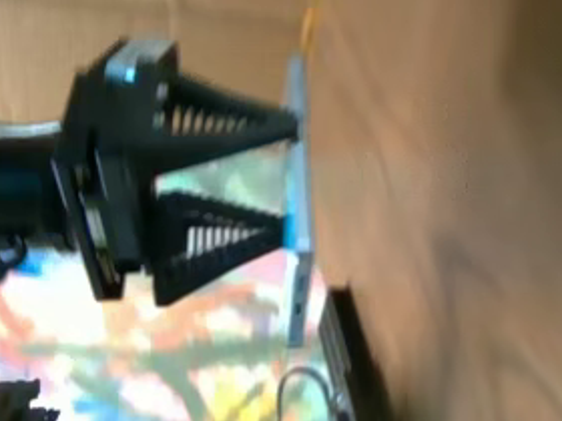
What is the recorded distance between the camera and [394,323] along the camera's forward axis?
1.760 ft

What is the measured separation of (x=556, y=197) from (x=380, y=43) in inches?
12.26

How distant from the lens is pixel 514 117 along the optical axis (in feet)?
1.169

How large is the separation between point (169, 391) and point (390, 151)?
3.007 ft

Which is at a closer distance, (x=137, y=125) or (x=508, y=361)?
(x=137, y=125)

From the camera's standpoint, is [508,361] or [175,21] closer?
[508,361]

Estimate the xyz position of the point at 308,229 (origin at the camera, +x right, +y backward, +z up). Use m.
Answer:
(0.013, -0.302, -0.008)

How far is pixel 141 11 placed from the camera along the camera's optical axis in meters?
0.832

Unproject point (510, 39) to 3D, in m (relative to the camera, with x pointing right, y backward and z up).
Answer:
(0.133, -0.363, 0.099)

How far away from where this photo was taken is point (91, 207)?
0.284 m

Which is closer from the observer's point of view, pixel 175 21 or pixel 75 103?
pixel 75 103

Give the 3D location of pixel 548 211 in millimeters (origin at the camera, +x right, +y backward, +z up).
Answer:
(138, -324, -1)

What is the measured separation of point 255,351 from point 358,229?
707 mm

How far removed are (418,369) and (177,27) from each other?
0.565 metres

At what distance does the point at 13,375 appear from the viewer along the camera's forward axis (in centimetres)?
123.3

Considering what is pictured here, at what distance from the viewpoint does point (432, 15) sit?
1.556 ft

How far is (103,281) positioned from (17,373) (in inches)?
40.10

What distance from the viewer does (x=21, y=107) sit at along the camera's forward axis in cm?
89.1

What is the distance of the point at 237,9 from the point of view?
0.847m

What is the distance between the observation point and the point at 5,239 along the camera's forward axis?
11.82 inches

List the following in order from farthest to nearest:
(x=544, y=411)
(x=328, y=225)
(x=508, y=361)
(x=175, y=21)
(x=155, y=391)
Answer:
(x=155, y=391) > (x=175, y=21) > (x=328, y=225) > (x=508, y=361) > (x=544, y=411)

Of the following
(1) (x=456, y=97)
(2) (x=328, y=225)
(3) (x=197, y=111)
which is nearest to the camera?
(3) (x=197, y=111)

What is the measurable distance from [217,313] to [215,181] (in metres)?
0.294
